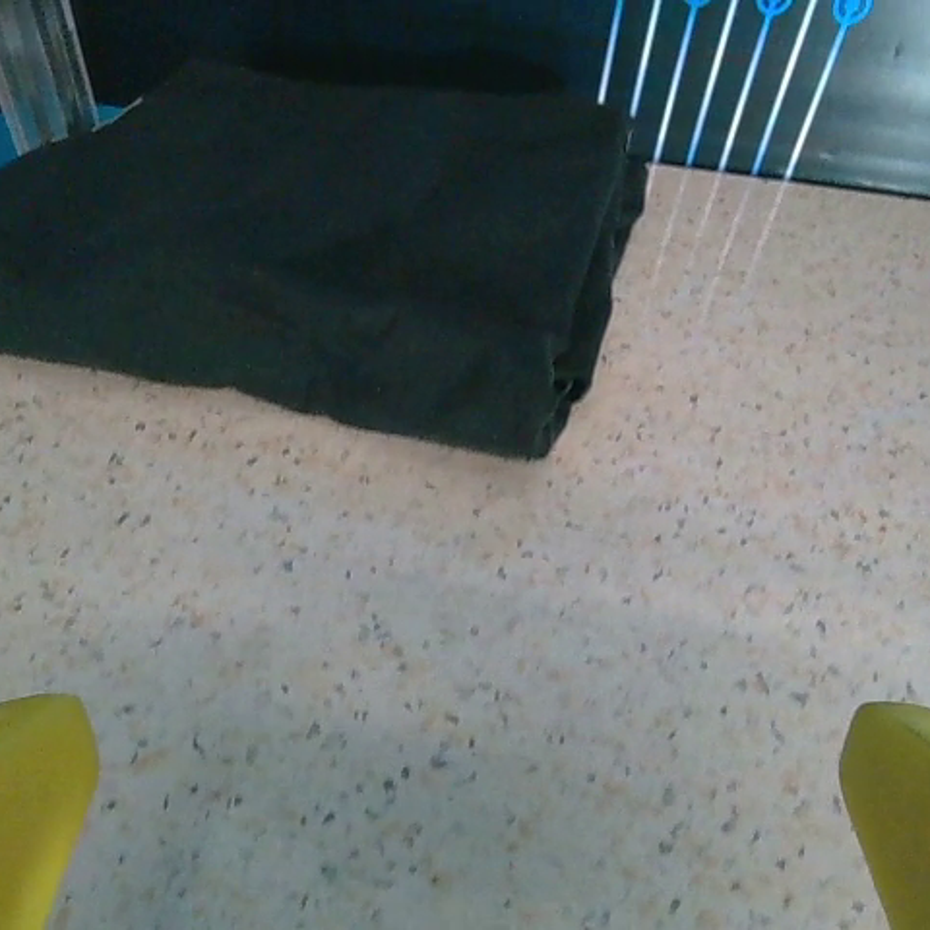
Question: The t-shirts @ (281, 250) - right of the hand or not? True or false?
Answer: false

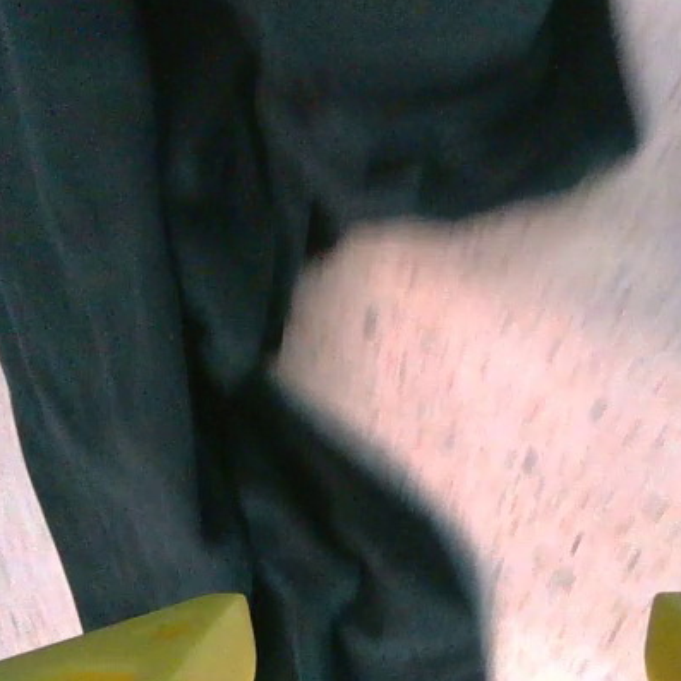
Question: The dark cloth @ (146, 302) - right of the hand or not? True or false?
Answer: false

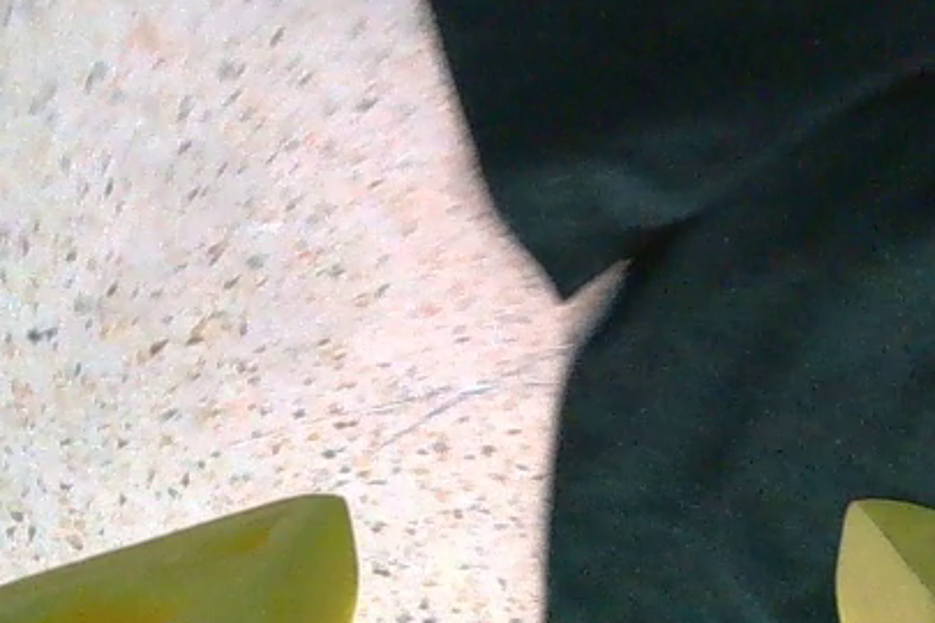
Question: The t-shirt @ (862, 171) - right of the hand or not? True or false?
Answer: true

